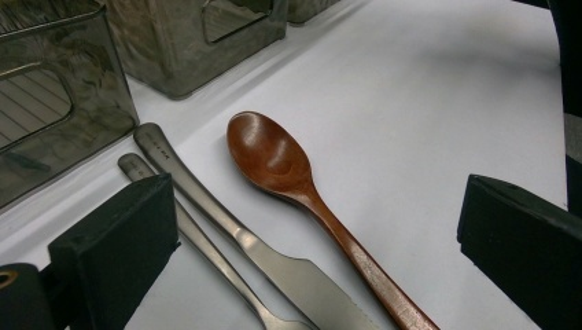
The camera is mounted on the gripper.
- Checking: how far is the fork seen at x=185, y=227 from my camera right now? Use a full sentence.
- The camera sees the fork seen at x=185, y=227 at a depth of 15.3 centimetres.
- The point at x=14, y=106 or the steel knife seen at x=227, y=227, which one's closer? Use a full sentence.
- When the steel knife seen at x=227, y=227 and the point at x=14, y=106 are compared by distance to the camera, the closer is the steel knife seen at x=227, y=227.
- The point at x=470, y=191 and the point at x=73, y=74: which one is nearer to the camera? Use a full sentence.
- Of the point at x=470, y=191 and the point at x=73, y=74, nearest the camera position is the point at x=470, y=191.
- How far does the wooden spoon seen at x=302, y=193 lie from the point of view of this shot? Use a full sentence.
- The wooden spoon seen at x=302, y=193 appears at a camera distance of 16.9 centimetres.
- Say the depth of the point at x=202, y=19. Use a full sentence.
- The point at x=202, y=19 lies at roughly 20.4 centimetres from the camera.
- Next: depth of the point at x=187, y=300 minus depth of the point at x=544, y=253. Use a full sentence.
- Compared with the point at x=544, y=253, the point at x=187, y=300 is farther from the lens by 7.0 centimetres.
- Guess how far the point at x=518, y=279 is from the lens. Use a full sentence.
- The photo places the point at x=518, y=279 at a depth of 7.0 centimetres.
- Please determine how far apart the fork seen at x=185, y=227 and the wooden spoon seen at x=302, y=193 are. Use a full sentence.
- The actual distance between the fork seen at x=185, y=227 and the wooden spoon seen at x=302, y=193 is close to 6.5 centimetres.
